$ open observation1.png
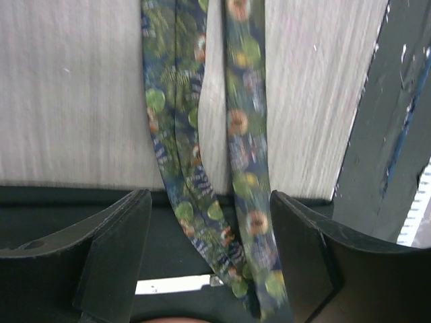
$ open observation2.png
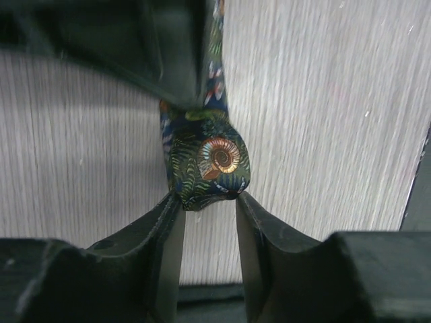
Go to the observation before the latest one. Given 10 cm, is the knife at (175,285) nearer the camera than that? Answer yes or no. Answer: no
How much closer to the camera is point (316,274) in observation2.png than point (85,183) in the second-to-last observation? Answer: 18 cm
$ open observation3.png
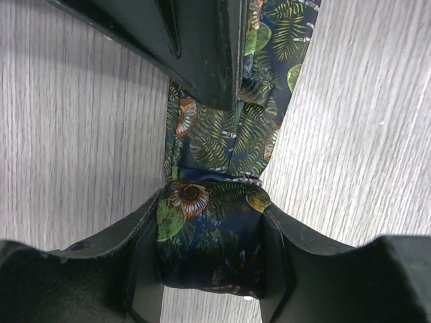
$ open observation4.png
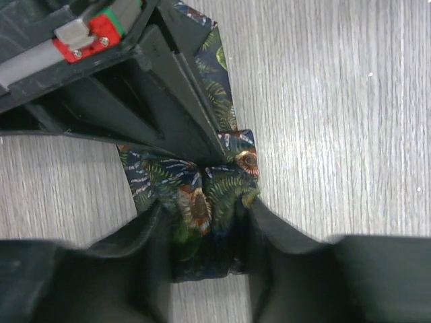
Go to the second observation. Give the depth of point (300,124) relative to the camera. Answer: ~18 cm
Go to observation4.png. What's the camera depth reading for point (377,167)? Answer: ~16 cm
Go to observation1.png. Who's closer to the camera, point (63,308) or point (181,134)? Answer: point (63,308)
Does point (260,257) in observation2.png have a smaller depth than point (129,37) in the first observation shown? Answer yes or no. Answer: yes
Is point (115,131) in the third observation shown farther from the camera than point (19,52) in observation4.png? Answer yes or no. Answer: yes
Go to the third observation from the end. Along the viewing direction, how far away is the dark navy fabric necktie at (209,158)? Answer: ~13 cm
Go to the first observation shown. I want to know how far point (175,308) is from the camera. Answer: ~27 cm
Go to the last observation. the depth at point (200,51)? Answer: ~16 cm
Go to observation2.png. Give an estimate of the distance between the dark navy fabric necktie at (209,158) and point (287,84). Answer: ~9 cm
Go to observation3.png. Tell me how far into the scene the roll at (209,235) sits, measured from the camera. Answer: ~10 cm
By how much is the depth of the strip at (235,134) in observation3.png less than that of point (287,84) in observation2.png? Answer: 4 cm
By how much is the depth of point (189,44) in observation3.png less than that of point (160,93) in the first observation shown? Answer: 10 cm
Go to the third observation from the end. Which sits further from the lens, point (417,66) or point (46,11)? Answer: point (417,66)
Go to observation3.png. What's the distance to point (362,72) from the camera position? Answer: ~14 cm
